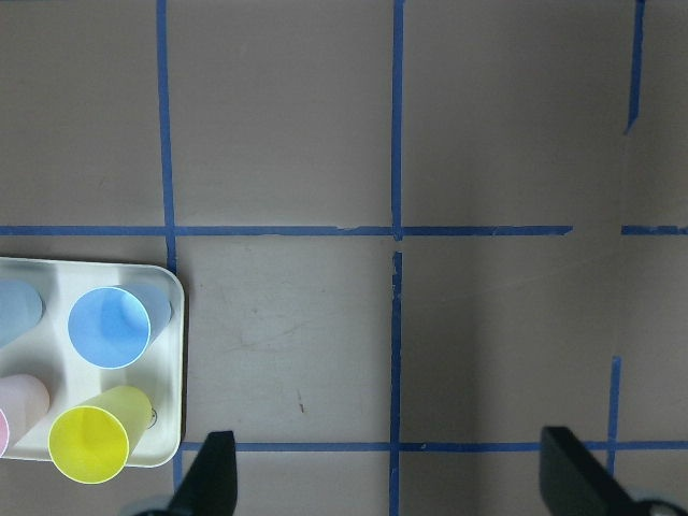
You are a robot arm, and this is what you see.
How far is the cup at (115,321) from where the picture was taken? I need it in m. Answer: 0.507 meters.
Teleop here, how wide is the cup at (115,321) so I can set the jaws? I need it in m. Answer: 0.075 meters.
